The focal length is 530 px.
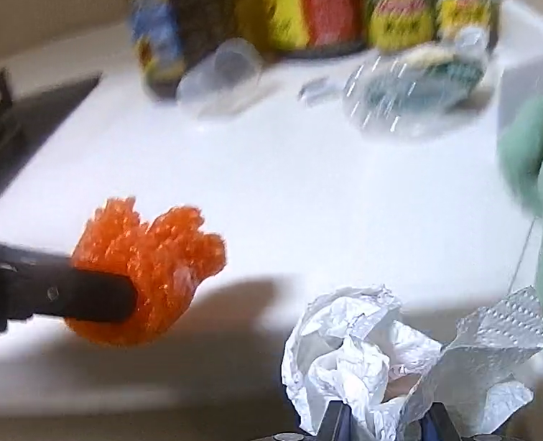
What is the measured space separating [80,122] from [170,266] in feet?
1.363

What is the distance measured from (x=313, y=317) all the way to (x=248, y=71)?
0.368 meters

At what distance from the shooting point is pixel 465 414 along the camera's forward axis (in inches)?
5.01

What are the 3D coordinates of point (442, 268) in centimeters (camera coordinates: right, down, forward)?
(8.2, 2.3, 25.0)

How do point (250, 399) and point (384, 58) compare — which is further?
point (384, 58)

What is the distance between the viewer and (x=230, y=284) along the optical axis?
0.888ft

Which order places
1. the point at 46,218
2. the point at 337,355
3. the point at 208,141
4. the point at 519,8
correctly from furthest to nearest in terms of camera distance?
the point at 519,8 → the point at 208,141 → the point at 46,218 → the point at 337,355

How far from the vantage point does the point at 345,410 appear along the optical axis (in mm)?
117

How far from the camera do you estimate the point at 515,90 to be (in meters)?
0.327

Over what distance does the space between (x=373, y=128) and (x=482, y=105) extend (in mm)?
97

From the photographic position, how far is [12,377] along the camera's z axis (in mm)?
278

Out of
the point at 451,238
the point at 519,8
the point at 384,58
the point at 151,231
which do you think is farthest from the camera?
the point at 384,58

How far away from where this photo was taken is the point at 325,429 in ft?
0.350

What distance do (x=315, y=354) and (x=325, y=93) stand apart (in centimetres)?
35.4

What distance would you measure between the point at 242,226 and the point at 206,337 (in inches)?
3.28

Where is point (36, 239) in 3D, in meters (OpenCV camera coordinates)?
(-0.167, 0.009, 0.356)

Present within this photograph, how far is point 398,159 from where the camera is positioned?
1.159 ft

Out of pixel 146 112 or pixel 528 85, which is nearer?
pixel 528 85

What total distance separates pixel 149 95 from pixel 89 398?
35.9 centimetres

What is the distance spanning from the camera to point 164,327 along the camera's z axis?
20.0cm

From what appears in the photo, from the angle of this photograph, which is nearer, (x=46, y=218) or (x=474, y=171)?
(x=474, y=171)

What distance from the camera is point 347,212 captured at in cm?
30.8

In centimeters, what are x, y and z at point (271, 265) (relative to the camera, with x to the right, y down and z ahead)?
(0.0, 2.3, 27.7)
